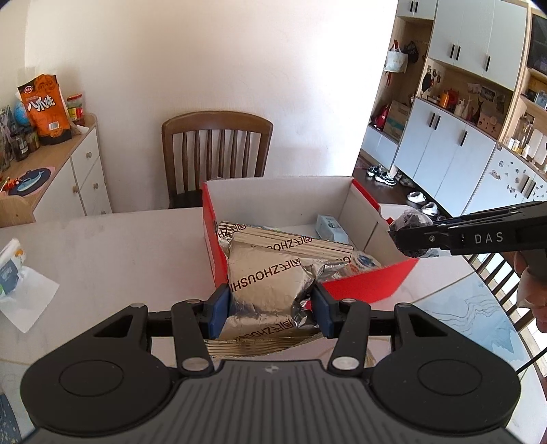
<question>The spot at (200,151) is how far from the camera? Answer in centimetres.</question>
<answer>~105.3 centimetres.</answer>
<question>I want to know how far the spot at (476,313) is from the camera. Answer in centimetres.</question>
<answer>~38.5 centimetres.</answer>
<question>please estimate depth for the spot at (219,424)
Answer in centimetres.</question>
<answer>~4.0 centimetres.</answer>
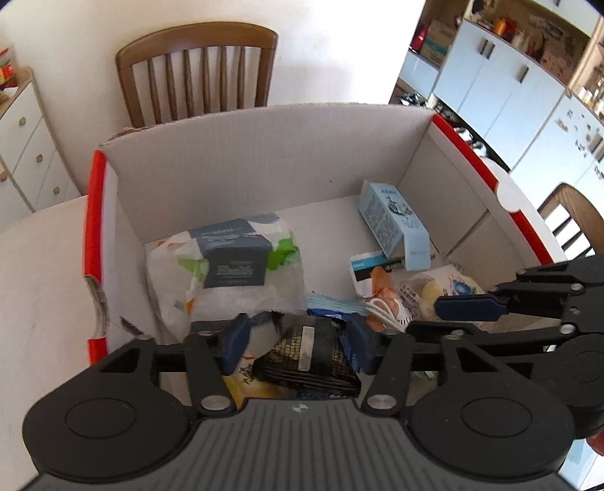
<question>The spot at (181,139) is how far from the camera? Answer in centimetres.</question>
<answer>~16.2 centimetres.</answer>
<question>I want to know how far the spot at (283,130) is from the camera. Answer in centimetres.</question>
<answer>~19.0 centimetres.</answer>
<question>please estimate depth for the spot at (409,349)
Answer in centimetres.</question>
<answer>~8.7 centimetres.</answer>
